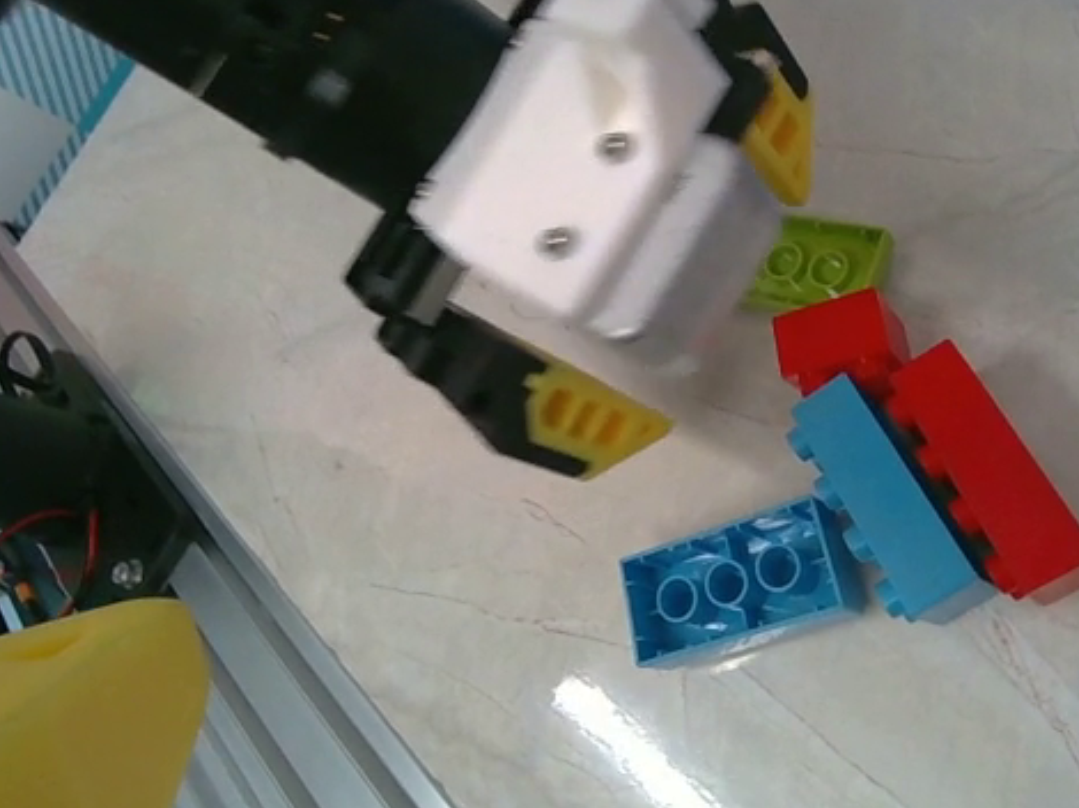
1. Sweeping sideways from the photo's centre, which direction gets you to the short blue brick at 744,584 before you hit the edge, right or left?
right
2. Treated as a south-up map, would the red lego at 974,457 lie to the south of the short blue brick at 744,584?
yes
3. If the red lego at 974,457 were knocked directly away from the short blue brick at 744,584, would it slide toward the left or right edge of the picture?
right
